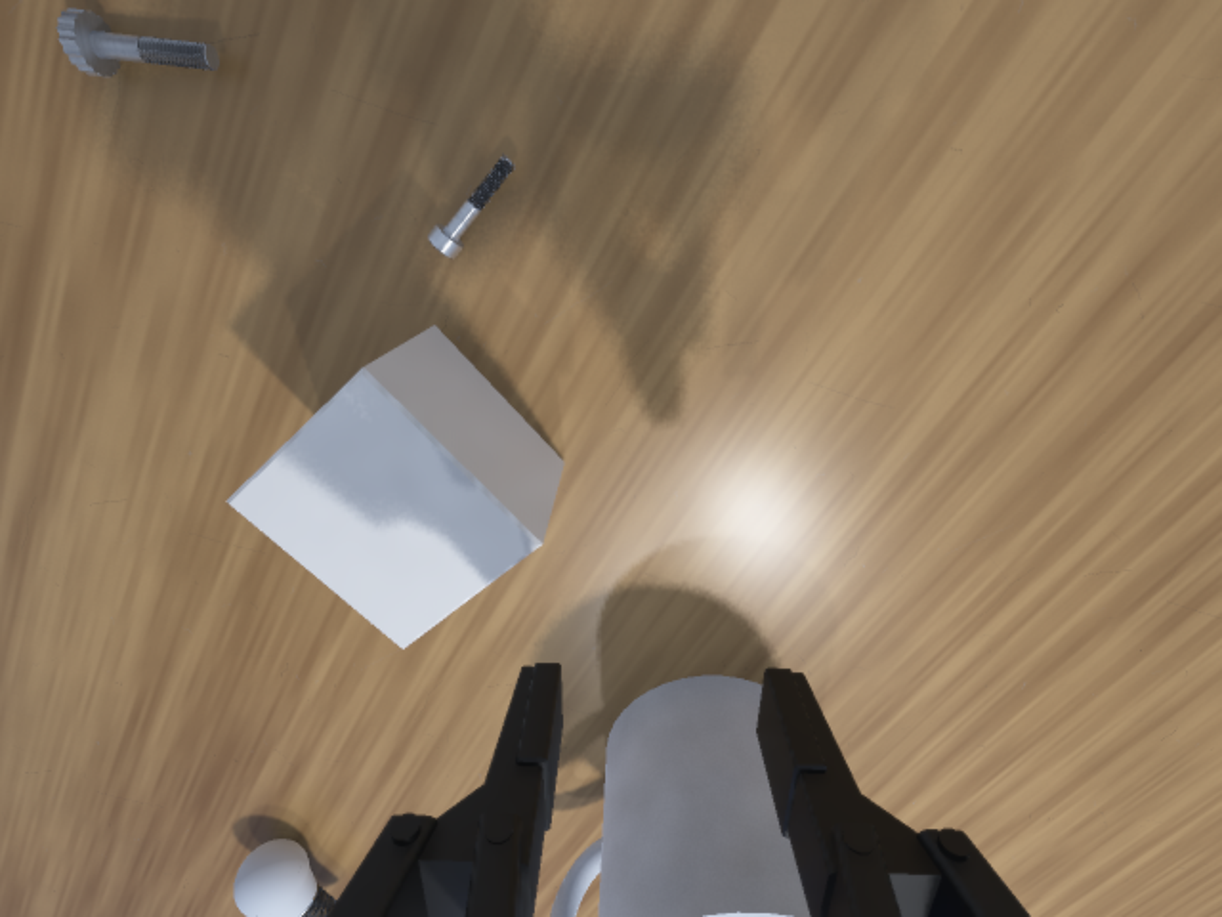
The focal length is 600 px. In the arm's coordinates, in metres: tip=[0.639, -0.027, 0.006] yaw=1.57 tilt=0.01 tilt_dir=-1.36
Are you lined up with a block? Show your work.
Block: at (407, 488)
Spot straight below the gripper: (650, 523)
Offset right in the picture ≈ -0.062 m
Offset up in the picture ≈ 0.039 m
Picture right, in the arm's axes = (cos(yaw), sin(yaw)) = (cos(1.57), sin(1.57)) = (0.001, 1.000)
Picture up, in the arm's axes = (-sin(yaw), cos(yaw)) = (-1.000, 0.001)
Move = offset right × picture right + offset up × picture up = -0.062 × (0.001, 1.000) + 0.039 × (-1.000, 0.001) = (-0.039, -0.062) m
New position = tip + move = (0.639, -0.027) + (-0.039, -0.062) = (0.600, -0.089) m
Distance to move = √((-0.039)² + (-0.062)²) = 0.073 m
Lined up (within 0.02 m)? 0.073 ≥ 0.02, so no
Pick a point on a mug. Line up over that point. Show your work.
Mug: at (688, 812)
Spot straight below the gripper: (650, 523)
Offset right in the picture ≈ 0.013 m
Offset up in the picture ≈ -0.070 m
Picture right, in the arm's axes = (cos(yaw), sin(yaw)) = (cos(1.57), sin(1.57)) = (0.001, 1.000)
Picture up, in the arm's axes = (-sin(yaw), cos(yaw)) = (-1.000, 0.001)
Move = offset right × picture right + offset up × picture up = 0.013 × (0.001, 1.000) + (-0.070) × (-1.000, 0.001) = (0.070, 0.013) m
New position = tip + move = (0.639, -0.027) + (0.070, 0.013) = (0.709, -0.014) m
Distance to move = √(0.070² + 0.013²) = 0.071 m
Lined up before the move (within 0.02 m)? 0.071 ≥ 0.02, so no
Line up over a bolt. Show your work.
Bolt: at (470, 211)
Spot straight below the gripper: (650, 523)
Offset right in the picture ≈ -0.053 m
Offset up in the picture ≈ 0.102 m
Picture right, in the arm's axes = (cos(yaw), sin(yaw)) = (cos(1.57), sin(1.57)) = (0.001, 1.000)
Picture up, in the arm's axes = (-sin(yaw), cos(yaw)) = (-1.000, 0.001)
Move = offset right × picture right + offset up × picture up = -0.053 × (0.001, 1.000) + 0.102 × (-1.000, 0.001) = (-0.102, -0.053) m
New position = tip + move = (0.639, -0.027) + (-0.102, -0.053) = (0.537, -0.080) m
Distance to move = √((-0.102)² + (-0.053)²) = 0.115 m
Lined up before the move (within 0.02 m)? 0.115 ≥ 0.02, so no
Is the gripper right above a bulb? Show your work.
Bulb: at (279, 883)
Spot straight below the gripper: (650, 523)
Offset right in the picture ≈ -0.156 m
Offset up in the picture ≈ -0.170 m
Picture right, in the arm's axes = (cos(yaw), sin(yaw)) = (cos(1.57), sin(1.57)) = (0.001, 1.000)
Picture up, in the arm's axes = (-sin(yaw), cos(yaw)) = (-1.000, 0.001)
Move = offset right × picture right + offset up × picture up = -0.156 × (0.001, 1.000) + (-0.170) × (-1.000, 0.001) = (0.170, -0.156) m
New position = tip + move = (0.639, -0.027) + (0.170, -0.156) = (0.809, -0.183) m
Distance to move = √(0.170² + (-0.156)²) = 0.231 m
Lined up (within 0.02 m)? 0.231 ≥ 0.02, so no
